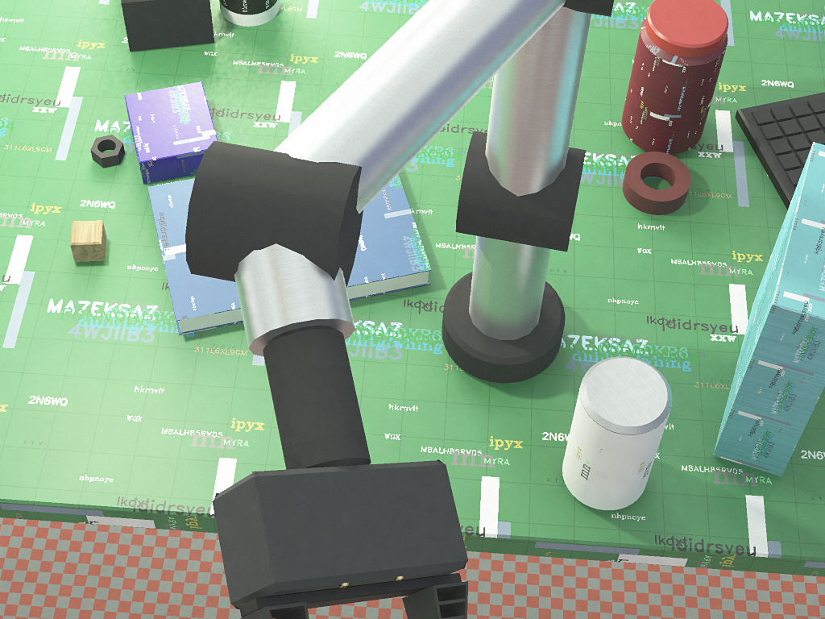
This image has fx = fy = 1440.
What's the 3D distance the cube seen at (88, 241) to the nut seen at (105, 146), in centimeters? Round it. Spell it out.
thirteen centimetres

Need depth of the jar seen at (674, 74) from the camera. [centimeters] Round it. Spell it out.
one hundred twenty-four centimetres

Of point (636, 103) and point (415, 605), which sits deeper in the scene?
point (636, 103)

